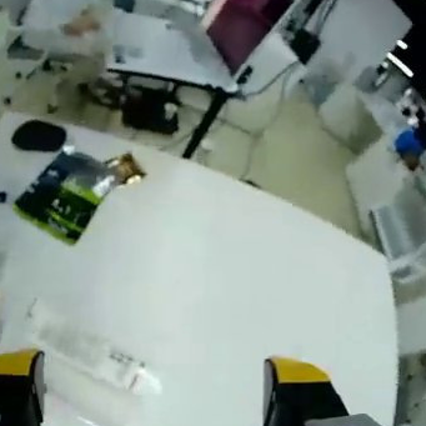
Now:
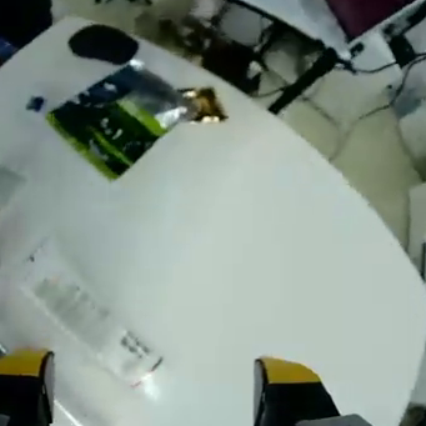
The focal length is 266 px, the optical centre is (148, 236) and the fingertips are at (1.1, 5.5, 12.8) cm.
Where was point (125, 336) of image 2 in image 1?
[120, 358]
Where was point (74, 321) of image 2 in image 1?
[74, 352]
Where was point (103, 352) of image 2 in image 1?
[105, 373]
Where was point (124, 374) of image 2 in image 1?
[128, 387]
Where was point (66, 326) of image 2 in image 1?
[69, 357]
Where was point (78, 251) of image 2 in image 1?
[61, 303]
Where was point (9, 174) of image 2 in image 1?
out of view
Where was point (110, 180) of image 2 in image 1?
[71, 246]
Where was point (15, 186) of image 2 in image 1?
[4, 264]
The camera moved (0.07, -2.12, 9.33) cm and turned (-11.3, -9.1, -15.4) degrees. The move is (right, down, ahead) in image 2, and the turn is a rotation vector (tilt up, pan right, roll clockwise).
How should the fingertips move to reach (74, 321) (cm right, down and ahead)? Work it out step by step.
In image 1: (74, 352)
Lens distortion: too large to triangulate
Estimated depth ≈ 22.0 cm
Right of the camera ≈ -6.5 cm
Down from the camera ≈ 7.5 cm
Offset = (right, down, depth) - fingertips = (-6.5, 7.5, 22.0) - (1.1, 5.5, 12.8) = (-7.6, 2.0, 9.2) cm
Between the fingers? no
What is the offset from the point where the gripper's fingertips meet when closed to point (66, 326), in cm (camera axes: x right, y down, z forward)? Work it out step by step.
In image 1: (69, 357)
Lens distortion: too large to triangulate
Estimated depth ≈ 22.1 cm
Right of the camera ≈ -7.3 cm
Down from the camera ≈ 8.1 cm
Offset = (right, down, depth) - fingertips = (-7.3, 8.1, 22.1) - (1.1, 5.5, 12.8) = (-8.4, 2.6, 9.3) cm
Between the fingers? no
